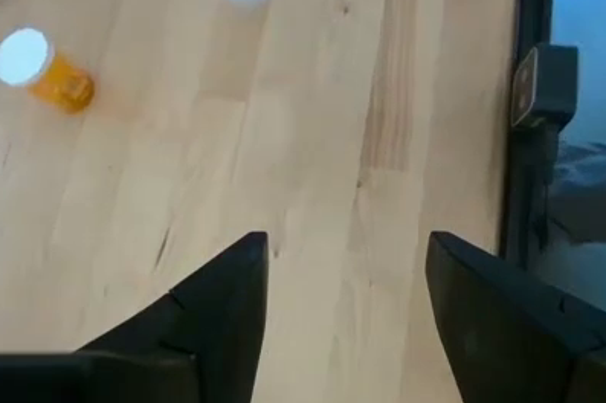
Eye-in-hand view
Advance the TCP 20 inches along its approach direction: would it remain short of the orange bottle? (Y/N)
N.
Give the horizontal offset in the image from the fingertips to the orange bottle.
Left: 8.2 inches.
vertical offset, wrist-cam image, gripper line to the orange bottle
Up: 0.2 inches.
